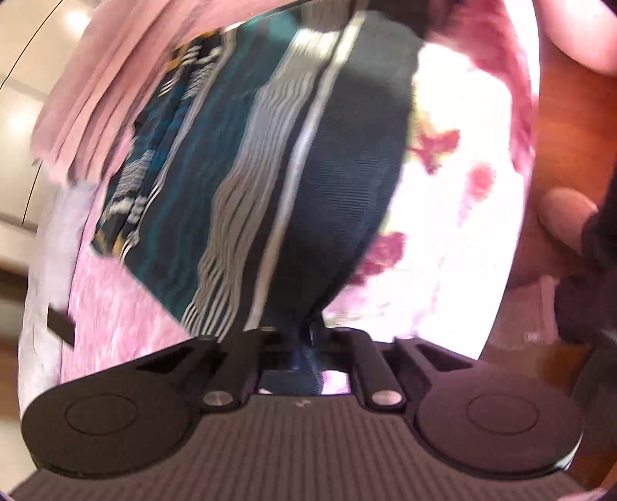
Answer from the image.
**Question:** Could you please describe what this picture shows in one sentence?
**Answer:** A black two-fingered gripper is positioned over a dark striped cloth lying on a pink and white surface, with pink folded fabric at the upper left and a brownish floor at the right.

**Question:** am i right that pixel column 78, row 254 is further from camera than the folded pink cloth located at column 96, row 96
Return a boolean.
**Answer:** true

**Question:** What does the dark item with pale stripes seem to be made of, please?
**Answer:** It seems to be made of woven fabric.

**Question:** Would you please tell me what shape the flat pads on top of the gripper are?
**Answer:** They are rounded, roughly oval pads.

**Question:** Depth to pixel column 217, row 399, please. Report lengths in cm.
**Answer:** 6.1 cm

